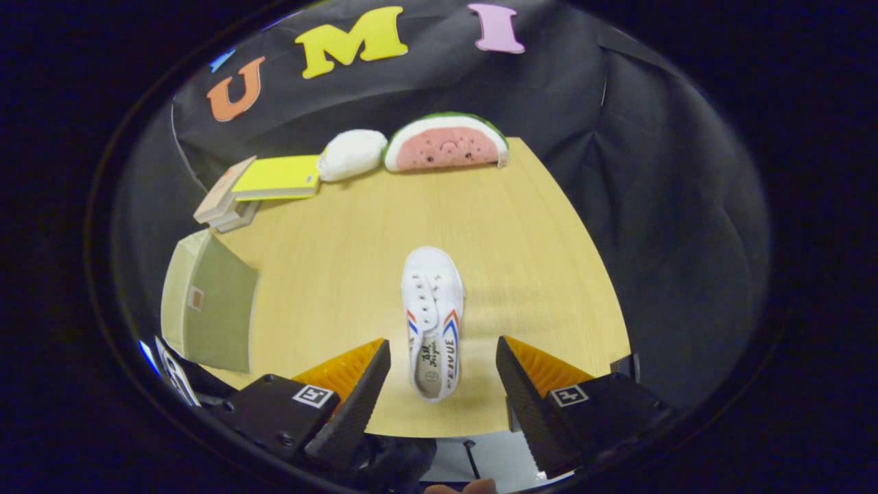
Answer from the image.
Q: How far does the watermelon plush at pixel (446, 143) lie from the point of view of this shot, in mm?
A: 417 millimeters
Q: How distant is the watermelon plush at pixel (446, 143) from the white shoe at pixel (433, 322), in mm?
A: 400 millimeters
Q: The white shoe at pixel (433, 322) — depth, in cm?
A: 23.2 centimeters
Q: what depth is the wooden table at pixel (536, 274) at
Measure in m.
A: 0.306 meters
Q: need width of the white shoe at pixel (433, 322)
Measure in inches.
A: 2.3 inches
